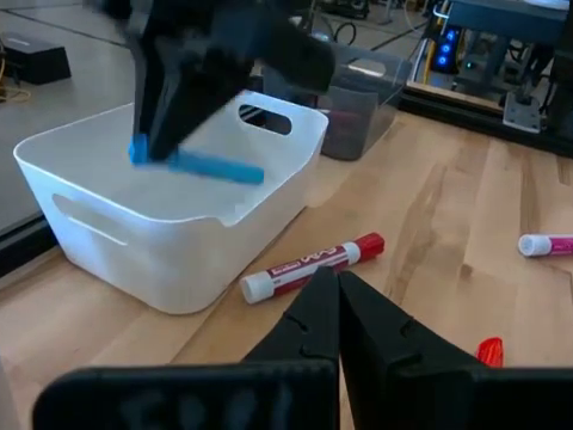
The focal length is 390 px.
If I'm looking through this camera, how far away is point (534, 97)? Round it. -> About 24 inches.
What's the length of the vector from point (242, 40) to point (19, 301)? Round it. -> About 8 inches.
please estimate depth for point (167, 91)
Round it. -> About 9 inches.
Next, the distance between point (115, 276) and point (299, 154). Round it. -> About 7 inches.
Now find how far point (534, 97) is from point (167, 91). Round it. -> About 25 inches.
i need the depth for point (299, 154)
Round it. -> About 14 inches.
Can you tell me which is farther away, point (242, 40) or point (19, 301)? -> Point (19, 301).
